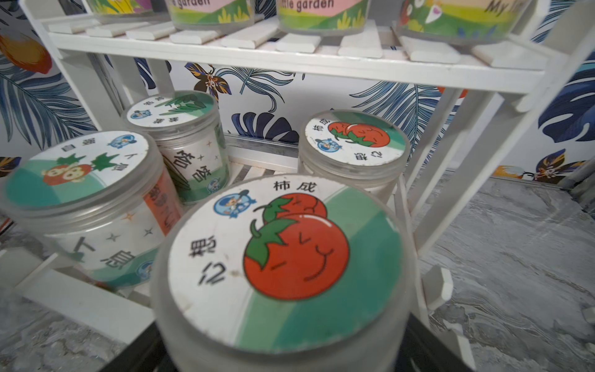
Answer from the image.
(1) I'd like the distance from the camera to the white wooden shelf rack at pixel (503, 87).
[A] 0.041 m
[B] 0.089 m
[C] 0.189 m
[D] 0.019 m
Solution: B
